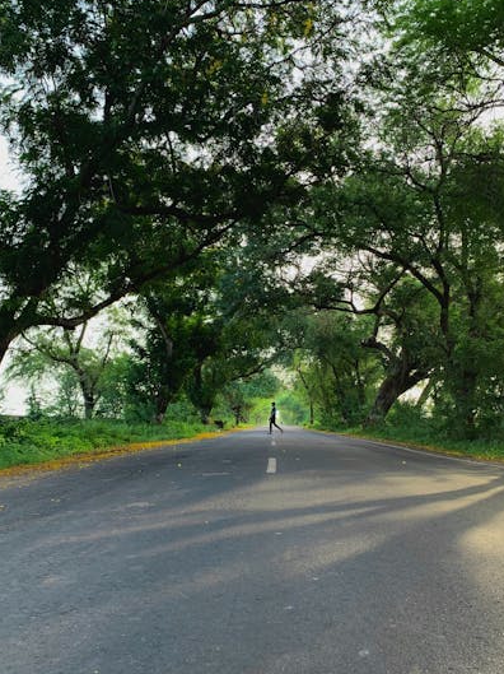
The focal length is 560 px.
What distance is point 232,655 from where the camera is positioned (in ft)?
8.55

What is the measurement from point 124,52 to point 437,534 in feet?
33.6

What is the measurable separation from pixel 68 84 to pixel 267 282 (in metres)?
13.1

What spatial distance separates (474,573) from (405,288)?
2437 centimetres

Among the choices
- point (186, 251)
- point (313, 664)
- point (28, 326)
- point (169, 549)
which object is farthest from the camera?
point (186, 251)

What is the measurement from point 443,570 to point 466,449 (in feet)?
48.1

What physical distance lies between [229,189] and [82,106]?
3769 millimetres

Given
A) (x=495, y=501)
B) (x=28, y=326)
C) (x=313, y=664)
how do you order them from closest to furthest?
(x=313, y=664) < (x=495, y=501) < (x=28, y=326)

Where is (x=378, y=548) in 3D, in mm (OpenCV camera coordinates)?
(1060, 1771, 4624)

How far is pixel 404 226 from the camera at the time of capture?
20440 mm

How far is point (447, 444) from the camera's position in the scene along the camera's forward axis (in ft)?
64.3

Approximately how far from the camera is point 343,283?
2698 cm

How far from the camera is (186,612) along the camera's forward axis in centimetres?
316

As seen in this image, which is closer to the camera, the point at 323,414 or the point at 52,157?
the point at 52,157

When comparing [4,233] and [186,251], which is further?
[186,251]

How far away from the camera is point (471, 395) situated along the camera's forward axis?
19.1 m

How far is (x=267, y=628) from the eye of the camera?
293 centimetres

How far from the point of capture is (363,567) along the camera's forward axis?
4.07 m

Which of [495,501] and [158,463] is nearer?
[495,501]

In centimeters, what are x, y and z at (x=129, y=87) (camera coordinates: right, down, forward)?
(-252, -510, 1183)

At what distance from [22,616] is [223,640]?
3.89ft

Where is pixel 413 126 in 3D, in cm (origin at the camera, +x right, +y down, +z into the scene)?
(493, -640, 1753)

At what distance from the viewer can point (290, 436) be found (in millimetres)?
31663
